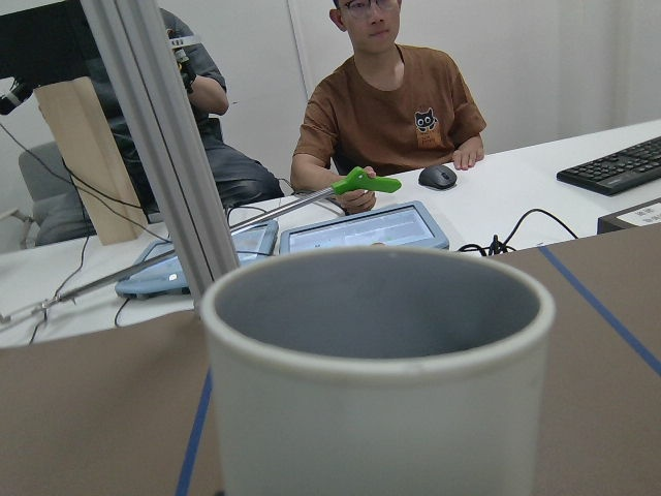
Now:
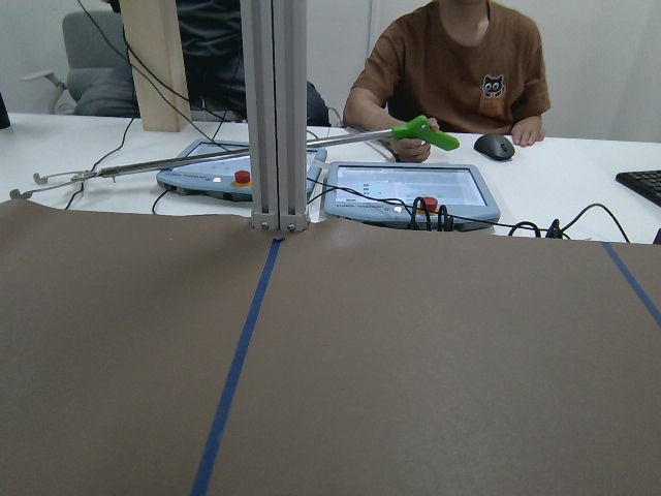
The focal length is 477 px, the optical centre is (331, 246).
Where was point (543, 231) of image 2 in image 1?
[487, 250]
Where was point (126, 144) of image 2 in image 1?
[86, 263]
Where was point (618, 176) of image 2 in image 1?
[558, 175]
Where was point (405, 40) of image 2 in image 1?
[331, 100]
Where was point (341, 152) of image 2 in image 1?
[292, 219]
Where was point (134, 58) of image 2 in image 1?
[77, 180]
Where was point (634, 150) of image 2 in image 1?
[570, 146]
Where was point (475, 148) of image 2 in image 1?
[420, 183]
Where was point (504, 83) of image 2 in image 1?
[435, 115]
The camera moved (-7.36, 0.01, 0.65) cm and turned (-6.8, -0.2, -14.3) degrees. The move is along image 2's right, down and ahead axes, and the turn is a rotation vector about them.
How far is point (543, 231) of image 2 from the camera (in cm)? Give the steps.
Same point in image 1: (487, 250)
Lens distortion: small
Without the rotation = (487, 250) rotated by (6.8, 0.2, 14.3) degrees = (490, 233)
Disparity in x = 490 - 543 = -53 px
Pixels from centre = 490 - 331 = 159 px
Depth = (focal length * move right - pixels from centre * move ahead) / disparity = (477 * (-7.36) - 159 * 0.65) / (-53) = (-3510.72 - 103.35) / (-53) = -3614.07 / (-53) = 68.2 cm
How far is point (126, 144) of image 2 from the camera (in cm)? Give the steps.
Same point in image 1: (86, 263)
Lens distortion: small
Without the rotation = (86, 263) rotated by (6.8, 0.2, 14.3) degrees = (96, 145)
Disparity in x = 96 - 126 = -30 px
Pixels from centre = 96 - 331 = -235 px
Depth = (focal length * move right - pixels from centre * move ahead) / disparity = (477 * (-7.36) - (-235) * 0.65) / (-30) = (-3510.72 - (-152.75)) / (-30) = -3357.97 / (-30) = 111.9 cm
